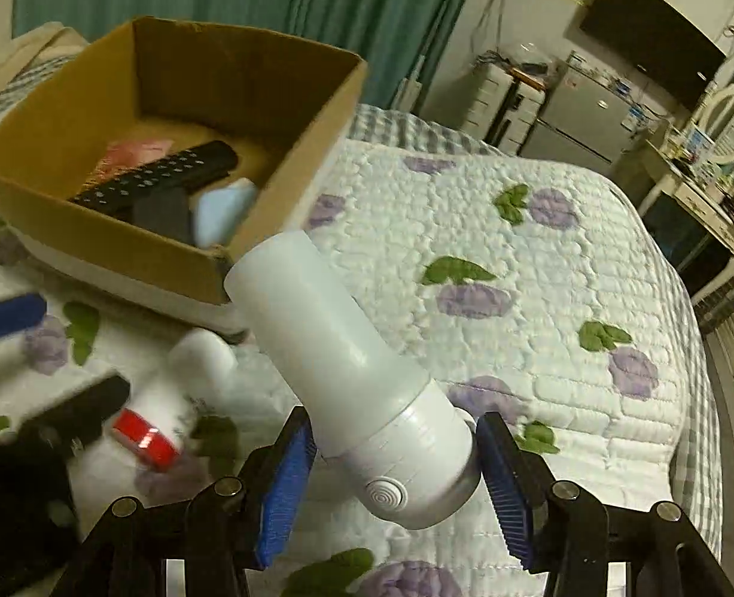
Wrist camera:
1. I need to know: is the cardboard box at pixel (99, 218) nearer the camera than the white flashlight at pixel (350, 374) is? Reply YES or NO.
NO
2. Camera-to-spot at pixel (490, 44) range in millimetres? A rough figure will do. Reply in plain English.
Approximately 1468 mm.
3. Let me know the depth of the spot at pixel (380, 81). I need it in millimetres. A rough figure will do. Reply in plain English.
About 1857 mm.
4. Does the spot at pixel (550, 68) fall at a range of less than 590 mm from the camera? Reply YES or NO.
NO
